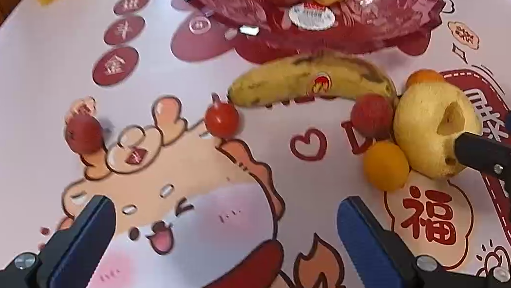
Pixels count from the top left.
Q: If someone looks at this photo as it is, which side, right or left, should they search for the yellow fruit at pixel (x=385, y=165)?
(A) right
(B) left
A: A
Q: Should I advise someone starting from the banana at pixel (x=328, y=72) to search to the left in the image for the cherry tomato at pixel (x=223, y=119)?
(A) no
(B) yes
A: B
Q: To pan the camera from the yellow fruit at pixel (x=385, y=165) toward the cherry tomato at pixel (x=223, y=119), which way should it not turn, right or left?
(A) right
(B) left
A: A
